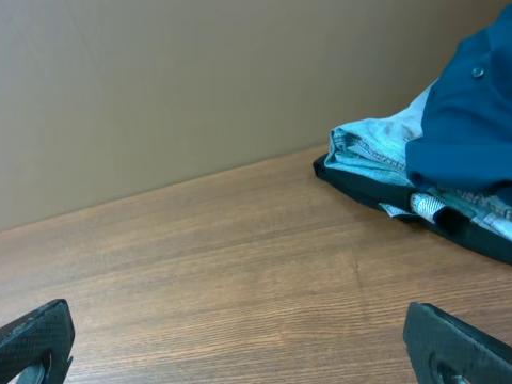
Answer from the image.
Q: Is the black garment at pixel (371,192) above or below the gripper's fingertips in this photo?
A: Above
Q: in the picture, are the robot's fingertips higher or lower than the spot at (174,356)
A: Higher
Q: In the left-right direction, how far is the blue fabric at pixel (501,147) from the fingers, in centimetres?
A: Right by 19.0 centimetres
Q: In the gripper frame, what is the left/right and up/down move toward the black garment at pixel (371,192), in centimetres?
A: Right by 13.8 centimetres and down by 9.0 centimetres
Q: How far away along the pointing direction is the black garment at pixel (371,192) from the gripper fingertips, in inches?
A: 11.0 inches
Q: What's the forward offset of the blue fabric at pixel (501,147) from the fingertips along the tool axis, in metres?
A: 0.176 metres
